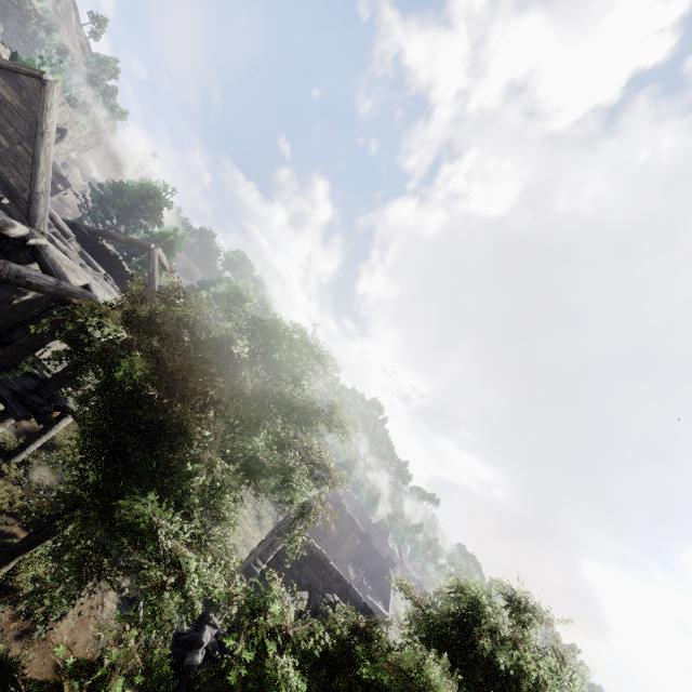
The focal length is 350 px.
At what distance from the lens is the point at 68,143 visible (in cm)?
3553

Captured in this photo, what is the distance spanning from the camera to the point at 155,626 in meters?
4.74

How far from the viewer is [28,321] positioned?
1053 cm

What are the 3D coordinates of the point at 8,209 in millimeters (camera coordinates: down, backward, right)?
(-3598, -9102, -8888)

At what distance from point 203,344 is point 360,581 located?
4545 cm

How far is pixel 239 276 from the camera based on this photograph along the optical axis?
40.8m

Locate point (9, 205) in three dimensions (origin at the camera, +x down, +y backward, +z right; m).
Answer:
(-3.71, -9.17, -8.93)

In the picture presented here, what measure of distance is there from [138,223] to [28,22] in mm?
46748

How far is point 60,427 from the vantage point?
12.0 metres

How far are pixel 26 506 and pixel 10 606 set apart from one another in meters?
3.16

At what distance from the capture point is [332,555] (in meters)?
42.9

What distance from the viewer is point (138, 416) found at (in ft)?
21.7

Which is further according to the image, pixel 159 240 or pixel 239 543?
pixel 159 240

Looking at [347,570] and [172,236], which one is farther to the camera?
[347,570]

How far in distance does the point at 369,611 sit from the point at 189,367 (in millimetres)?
14351

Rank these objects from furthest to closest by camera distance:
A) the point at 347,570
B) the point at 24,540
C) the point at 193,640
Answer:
1. the point at 347,570
2. the point at 193,640
3. the point at 24,540

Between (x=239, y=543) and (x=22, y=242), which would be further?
(x=239, y=543)

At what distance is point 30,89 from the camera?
1034 centimetres

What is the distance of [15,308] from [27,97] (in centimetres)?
629

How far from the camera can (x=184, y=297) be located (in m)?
9.55

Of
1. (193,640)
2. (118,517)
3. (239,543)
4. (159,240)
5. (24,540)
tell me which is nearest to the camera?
(118,517)

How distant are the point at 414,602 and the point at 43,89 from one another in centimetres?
1707

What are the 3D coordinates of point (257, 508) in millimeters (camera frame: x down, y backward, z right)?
(14646, -31141, -7931)
